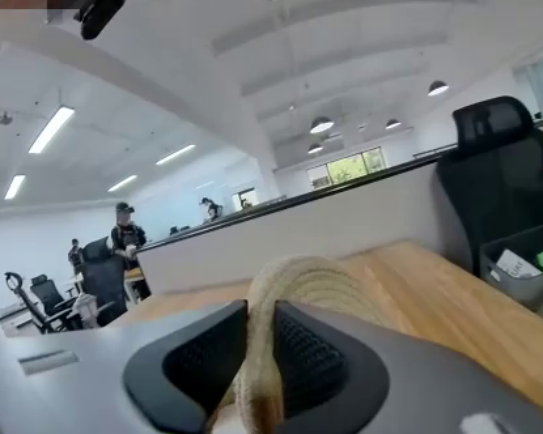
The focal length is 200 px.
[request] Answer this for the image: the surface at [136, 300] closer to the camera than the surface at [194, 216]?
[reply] yes
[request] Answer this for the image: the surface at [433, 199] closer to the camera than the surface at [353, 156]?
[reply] yes
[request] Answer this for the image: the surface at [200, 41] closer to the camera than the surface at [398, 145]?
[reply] yes
